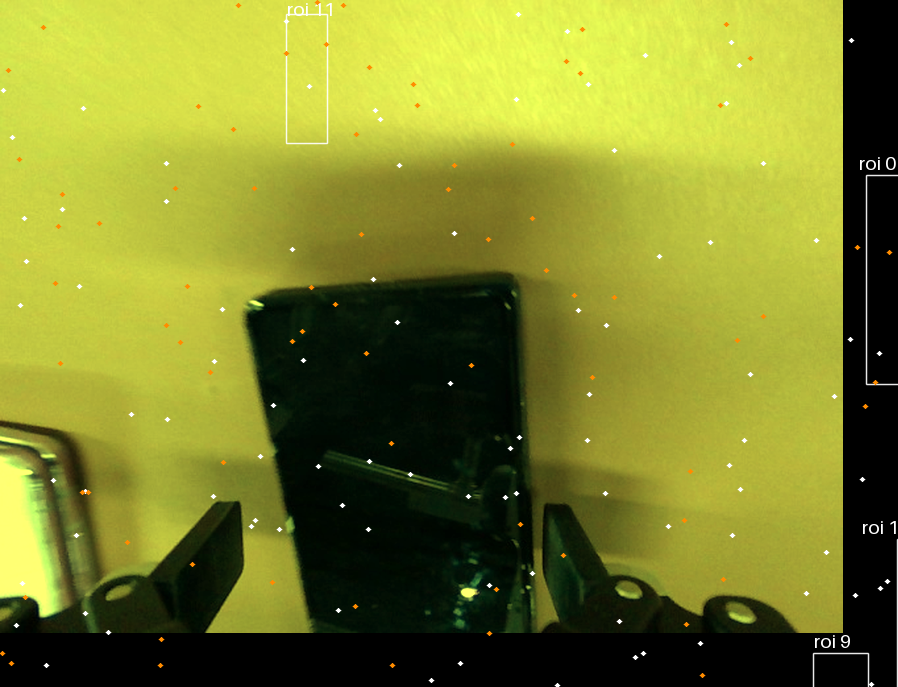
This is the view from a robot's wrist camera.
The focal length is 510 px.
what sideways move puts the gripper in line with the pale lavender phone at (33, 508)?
Left: 112 millimetres.
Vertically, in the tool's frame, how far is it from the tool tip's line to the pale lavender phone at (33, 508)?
Up: 5 millimetres.
